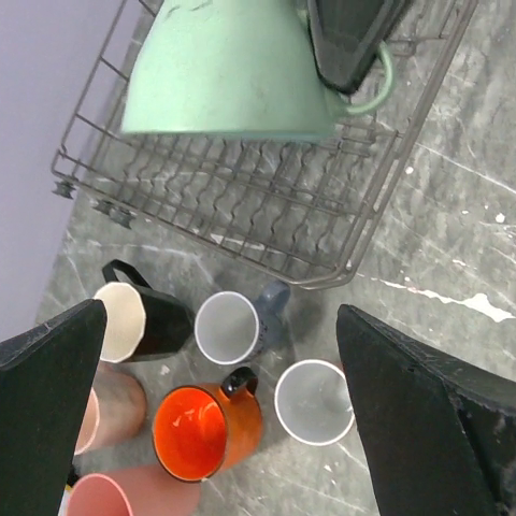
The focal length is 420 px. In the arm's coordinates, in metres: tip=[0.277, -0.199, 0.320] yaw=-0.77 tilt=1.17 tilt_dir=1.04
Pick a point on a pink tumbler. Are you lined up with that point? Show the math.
Pink tumbler: at (144, 489)
Going straight down, the gripper lands at: (388, 345)
Offset right in the picture: about -0.212 m
Offset up in the picture: about -0.135 m
Picture right, in the arm's axes = (cos(yaw), sin(yaw)) = (cos(-0.77), sin(-0.77)) = (0.718, -0.696)
Picture up, in the arm's axes = (-sin(yaw), cos(yaw)) = (0.696, 0.718)
Move = offset right * picture right + offset up * picture up = -0.212 * (0.718, -0.696) + (-0.135) * (0.696, 0.718) = (-0.246, 0.051) m
New position = tip + move = (0.277, -0.199) + (-0.246, 0.051) = (0.031, -0.148) m
Length of the move = sqrt((-0.246)^2 + 0.051^2) = 0.251 m
Lined up (within 0.02 m)? 0.251 >= 0.02, so no
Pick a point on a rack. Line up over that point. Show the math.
Rack: at (295, 210)
Going straight down, the gripper lands at: (388, 345)
Offset right in the picture: about -0.089 m
Offset up in the picture: about 0.153 m
Picture right, in the arm's axes = (cos(yaw), sin(yaw)) = (cos(-0.77), sin(-0.77)) = (0.718, -0.696)
Picture up, in the arm's axes = (-sin(yaw), cos(yaw)) = (0.696, 0.718)
Move = offset right * picture right + offset up * picture up = -0.089 * (0.718, -0.696) + 0.153 * (0.696, 0.718) = (0.043, 0.172) m
New position = tip + move = (0.277, -0.199) + (0.043, 0.172) = (0.320, -0.027) m
Length of the move = sqrt(0.043^2 + 0.172^2) = 0.177 m
Already lined up (within 0.02 m)? 0.177 >= 0.02, so no
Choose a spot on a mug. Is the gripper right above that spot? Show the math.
Mug: at (206, 424)
Going straight down, the gripper lands at: (388, 345)
Offset right in the picture: about -0.197 m
Offset up in the picture: about -0.084 m
Picture right, in the arm's axes = (cos(yaw), sin(yaw)) = (cos(-0.77), sin(-0.77)) = (0.718, -0.696)
Picture up, in the arm's axes = (-sin(yaw), cos(yaw)) = (0.696, 0.718)
Move = offset right * picture right + offset up * picture up = -0.197 * (0.718, -0.696) + (-0.084) * (0.696, 0.718) = (-0.200, 0.077) m
New position = tip + move = (0.277, -0.199) + (-0.200, 0.077) = (0.077, -0.122) m
Length of the move = sqrt((-0.200)^2 + 0.077^2) = 0.214 m
Lined up (within 0.02 m)? 0.214 >= 0.02, so no
